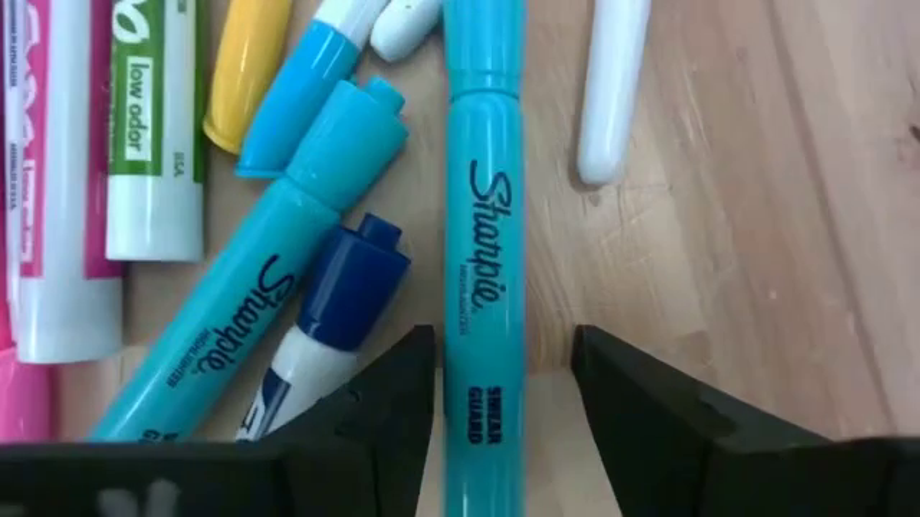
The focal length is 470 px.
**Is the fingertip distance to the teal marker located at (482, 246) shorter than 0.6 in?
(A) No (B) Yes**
A

